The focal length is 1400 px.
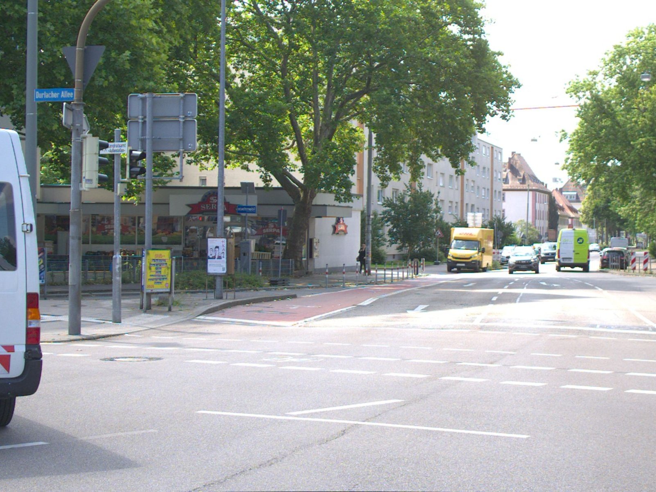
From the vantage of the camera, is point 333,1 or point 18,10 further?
point 333,1

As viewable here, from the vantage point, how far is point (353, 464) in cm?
939

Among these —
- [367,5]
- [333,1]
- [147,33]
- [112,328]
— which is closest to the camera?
[112,328]

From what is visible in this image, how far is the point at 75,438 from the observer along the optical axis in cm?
1050

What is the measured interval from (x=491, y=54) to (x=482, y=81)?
1.80 m

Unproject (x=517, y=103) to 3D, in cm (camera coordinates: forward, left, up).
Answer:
(6066, -817, 613)

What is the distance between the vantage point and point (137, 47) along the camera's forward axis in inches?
1508

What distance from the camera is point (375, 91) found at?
6656 centimetres

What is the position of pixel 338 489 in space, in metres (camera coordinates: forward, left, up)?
(8.43, -0.06, -1.45)

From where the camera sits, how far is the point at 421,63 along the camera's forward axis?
5804cm

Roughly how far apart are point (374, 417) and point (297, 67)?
5317 centimetres

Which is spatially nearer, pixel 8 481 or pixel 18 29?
pixel 8 481

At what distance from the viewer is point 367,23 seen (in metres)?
57.1

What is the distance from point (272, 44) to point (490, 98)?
960cm

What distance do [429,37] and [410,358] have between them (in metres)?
45.8

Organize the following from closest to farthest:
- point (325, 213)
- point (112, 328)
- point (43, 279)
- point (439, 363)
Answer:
point (43, 279) < point (439, 363) < point (112, 328) < point (325, 213)

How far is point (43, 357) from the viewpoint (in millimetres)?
9894

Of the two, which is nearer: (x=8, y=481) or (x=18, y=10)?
(x=8, y=481)

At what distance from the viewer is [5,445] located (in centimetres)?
1015

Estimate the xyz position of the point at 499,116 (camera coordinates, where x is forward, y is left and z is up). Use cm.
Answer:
(6172, -753, 564)

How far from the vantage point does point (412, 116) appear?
57197 mm

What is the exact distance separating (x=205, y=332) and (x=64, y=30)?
16.3m

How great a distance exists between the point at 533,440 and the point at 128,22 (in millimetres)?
28896
